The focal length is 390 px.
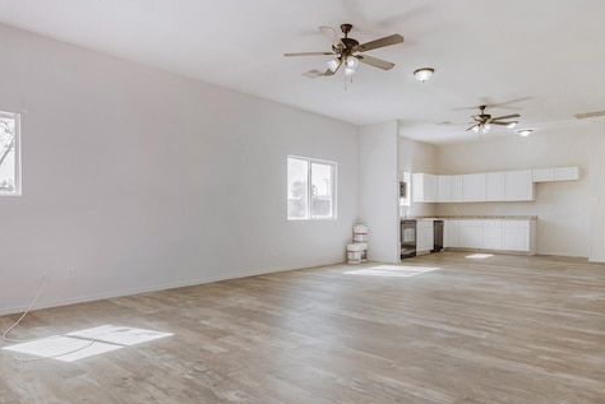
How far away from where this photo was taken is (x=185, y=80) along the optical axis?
585 centimetres

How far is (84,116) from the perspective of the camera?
482 cm

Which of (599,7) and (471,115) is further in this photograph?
(471,115)

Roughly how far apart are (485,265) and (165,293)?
242 inches

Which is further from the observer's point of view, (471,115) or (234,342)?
(471,115)

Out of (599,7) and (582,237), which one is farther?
(582,237)

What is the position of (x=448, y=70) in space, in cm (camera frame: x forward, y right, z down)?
(552, 201, -180)

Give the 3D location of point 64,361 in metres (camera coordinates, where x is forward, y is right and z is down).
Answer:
(2.84, -1.76, 1.18)

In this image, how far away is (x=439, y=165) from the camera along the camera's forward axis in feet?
38.6

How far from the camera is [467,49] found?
4.80 meters

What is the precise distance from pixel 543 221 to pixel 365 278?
241 inches

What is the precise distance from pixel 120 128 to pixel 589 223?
1004 centimetres

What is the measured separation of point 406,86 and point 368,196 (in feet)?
10.4

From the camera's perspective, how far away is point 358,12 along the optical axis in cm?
392

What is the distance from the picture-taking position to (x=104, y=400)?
2215 mm

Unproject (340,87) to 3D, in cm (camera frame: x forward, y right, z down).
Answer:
(628, 59, -179)

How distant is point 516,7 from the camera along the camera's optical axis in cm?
383

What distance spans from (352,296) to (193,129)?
3.36m

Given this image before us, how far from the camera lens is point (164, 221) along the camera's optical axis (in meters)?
5.54

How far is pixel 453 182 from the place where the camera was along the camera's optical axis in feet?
36.2

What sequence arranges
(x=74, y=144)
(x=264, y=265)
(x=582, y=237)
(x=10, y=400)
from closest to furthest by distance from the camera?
(x=10, y=400), (x=74, y=144), (x=264, y=265), (x=582, y=237)

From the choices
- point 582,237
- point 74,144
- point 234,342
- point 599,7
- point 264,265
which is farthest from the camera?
point 582,237

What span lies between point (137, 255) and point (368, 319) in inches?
126
